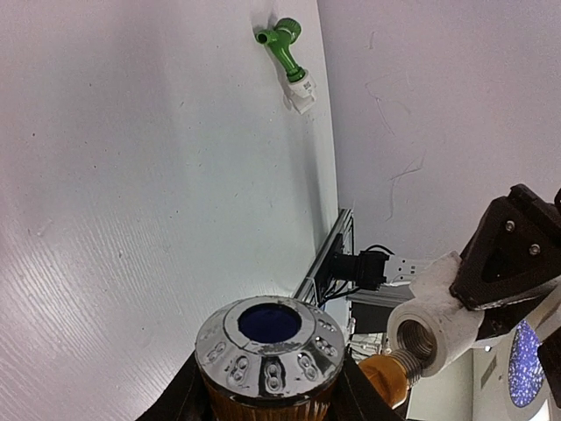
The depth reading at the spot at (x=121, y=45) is 7.3 inches.
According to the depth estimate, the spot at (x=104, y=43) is 6.8 inches from the camera.
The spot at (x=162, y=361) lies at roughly 9.7 inches from the camera.
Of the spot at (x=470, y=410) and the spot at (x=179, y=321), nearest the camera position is the spot at (x=179, y=321).
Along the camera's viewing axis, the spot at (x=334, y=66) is 25.6 inches out.
